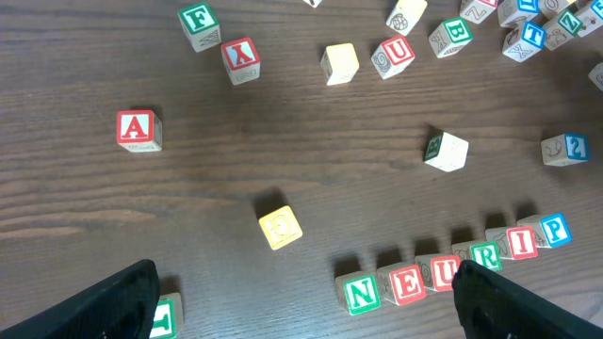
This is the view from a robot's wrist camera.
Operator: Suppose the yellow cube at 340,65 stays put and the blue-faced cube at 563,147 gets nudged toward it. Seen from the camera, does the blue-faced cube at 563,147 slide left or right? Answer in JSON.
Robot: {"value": "left"}
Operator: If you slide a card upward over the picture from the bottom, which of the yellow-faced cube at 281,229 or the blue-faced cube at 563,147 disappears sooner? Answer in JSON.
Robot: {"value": "the yellow-faced cube"}
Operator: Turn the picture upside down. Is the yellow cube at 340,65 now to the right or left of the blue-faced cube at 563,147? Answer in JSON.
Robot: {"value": "right"}
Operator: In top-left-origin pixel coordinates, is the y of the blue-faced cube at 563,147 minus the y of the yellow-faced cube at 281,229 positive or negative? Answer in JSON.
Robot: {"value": "negative"}
